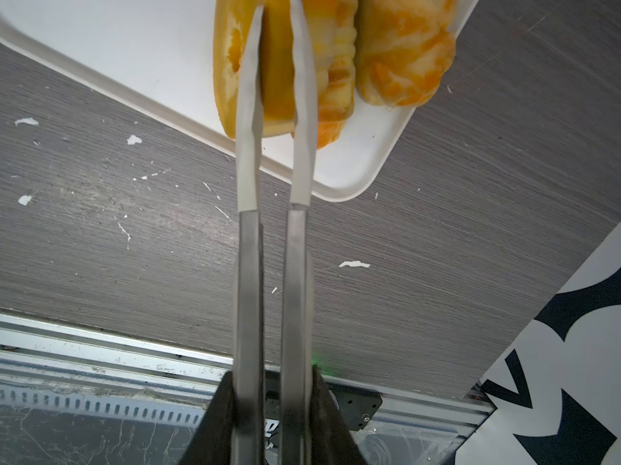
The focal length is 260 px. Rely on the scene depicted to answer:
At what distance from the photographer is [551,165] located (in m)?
0.299

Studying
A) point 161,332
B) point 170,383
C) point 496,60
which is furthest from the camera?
point 170,383

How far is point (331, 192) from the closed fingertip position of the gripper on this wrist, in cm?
17.7

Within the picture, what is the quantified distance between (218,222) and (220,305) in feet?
0.295

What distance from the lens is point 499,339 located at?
1.304ft

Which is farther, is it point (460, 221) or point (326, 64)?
point (460, 221)

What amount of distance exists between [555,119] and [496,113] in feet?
0.201

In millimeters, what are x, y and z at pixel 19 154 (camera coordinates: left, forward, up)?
(226, 171, 57)

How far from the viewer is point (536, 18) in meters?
0.238

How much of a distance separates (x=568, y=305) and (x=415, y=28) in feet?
1.467

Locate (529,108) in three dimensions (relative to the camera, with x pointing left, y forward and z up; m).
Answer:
(-0.191, 0.268, 0.104)

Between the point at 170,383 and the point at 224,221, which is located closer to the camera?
the point at 224,221

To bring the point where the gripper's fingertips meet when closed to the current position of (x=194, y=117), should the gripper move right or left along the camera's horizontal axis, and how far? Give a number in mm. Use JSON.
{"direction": "left", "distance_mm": 76}

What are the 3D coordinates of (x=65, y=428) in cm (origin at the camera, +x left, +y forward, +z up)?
(30.3, 27.6, -22.8)

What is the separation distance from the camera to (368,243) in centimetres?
28.3

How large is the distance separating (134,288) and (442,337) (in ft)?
1.236

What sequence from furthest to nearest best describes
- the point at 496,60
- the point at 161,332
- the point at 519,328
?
the point at 519,328 → the point at 161,332 → the point at 496,60

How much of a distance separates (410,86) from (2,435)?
545 millimetres

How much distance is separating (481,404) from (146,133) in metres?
0.588

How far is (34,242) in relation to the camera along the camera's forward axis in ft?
0.644

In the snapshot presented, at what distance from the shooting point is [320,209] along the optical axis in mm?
254

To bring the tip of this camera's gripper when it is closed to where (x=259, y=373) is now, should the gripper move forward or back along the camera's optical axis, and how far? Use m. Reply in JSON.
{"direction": "back", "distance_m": 0.023}

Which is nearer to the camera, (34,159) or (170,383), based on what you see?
(34,159)

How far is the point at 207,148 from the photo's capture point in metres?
0.207

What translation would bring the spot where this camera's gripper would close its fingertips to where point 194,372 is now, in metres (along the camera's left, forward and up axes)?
(0.124, 0.201, -0.106)

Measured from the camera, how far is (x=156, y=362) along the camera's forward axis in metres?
0.275

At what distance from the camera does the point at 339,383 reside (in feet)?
1.163
